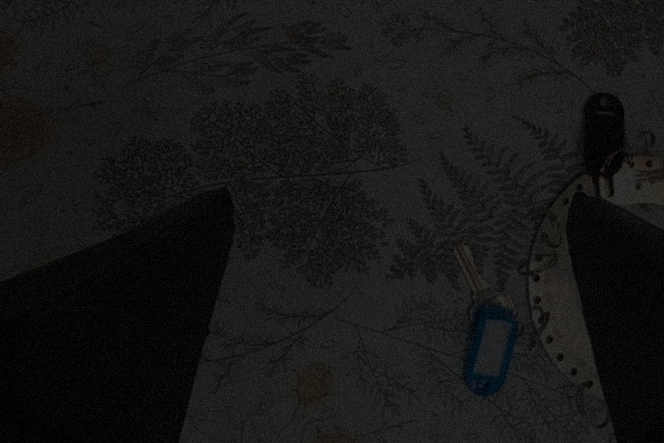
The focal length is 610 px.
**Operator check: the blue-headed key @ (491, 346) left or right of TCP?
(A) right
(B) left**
(A) right

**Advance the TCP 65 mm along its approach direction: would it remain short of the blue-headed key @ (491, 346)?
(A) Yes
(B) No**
(B) No

